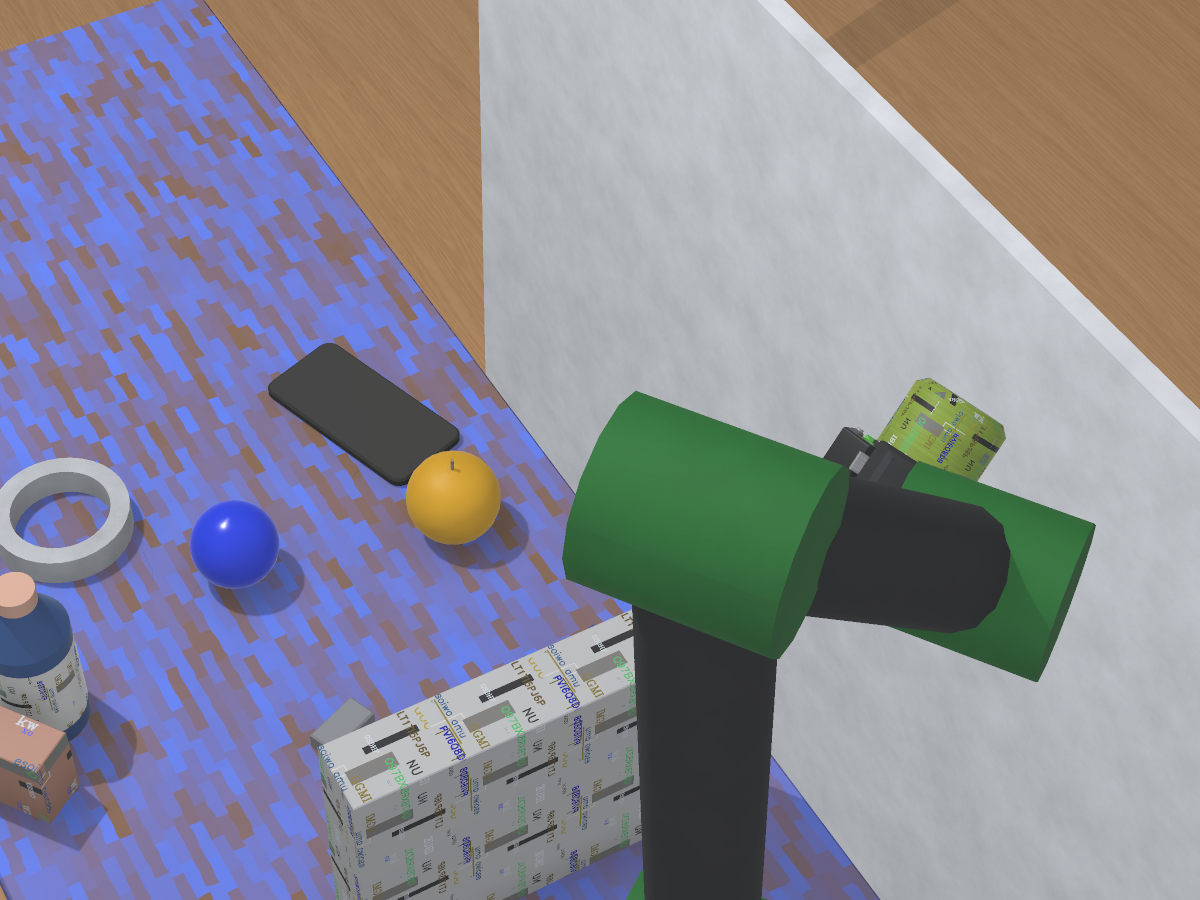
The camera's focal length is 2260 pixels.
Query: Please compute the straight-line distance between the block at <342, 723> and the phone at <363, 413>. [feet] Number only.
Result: 1.0
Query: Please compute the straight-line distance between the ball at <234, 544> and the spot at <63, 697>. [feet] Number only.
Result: 0.6
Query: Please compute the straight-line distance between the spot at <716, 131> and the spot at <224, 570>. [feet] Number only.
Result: 2.1
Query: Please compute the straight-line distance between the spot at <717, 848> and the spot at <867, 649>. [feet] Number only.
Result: 3.5
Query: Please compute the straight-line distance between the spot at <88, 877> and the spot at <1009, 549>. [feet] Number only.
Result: 2.5
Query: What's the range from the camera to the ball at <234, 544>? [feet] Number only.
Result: 5.5
